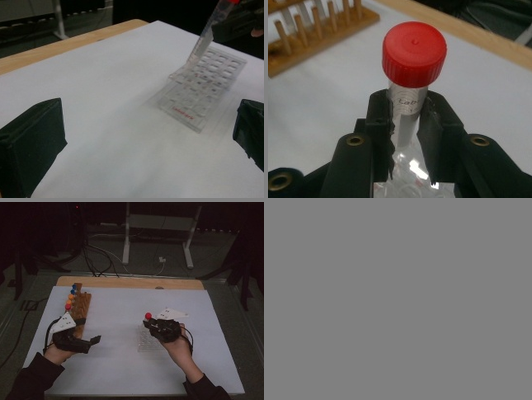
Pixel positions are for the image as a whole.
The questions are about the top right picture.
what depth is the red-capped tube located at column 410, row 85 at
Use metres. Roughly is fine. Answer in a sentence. Looking through the camera, the red-capped tube located at column 410, row 85 is about 0.06 metres away.
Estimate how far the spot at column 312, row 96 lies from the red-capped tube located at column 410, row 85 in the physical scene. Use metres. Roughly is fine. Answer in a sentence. The direct distance between the red-capped tube located at column 410, row 85 and the spot at column 312, row 96 works out to 0.27 metres.
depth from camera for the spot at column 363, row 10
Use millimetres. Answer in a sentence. The camera is separated from the spot at column 363, row 10 by 427 millimetres.
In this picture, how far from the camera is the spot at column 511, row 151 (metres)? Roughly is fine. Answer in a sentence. The spot at column 511, row 151 has a depth from the camera of 0.26 metres.
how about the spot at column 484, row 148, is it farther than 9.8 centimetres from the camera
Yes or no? No.
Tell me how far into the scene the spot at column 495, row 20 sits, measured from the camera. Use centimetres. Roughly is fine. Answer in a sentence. The distance between the lens and the spot at column 495, row 20 is 166 centimetres.
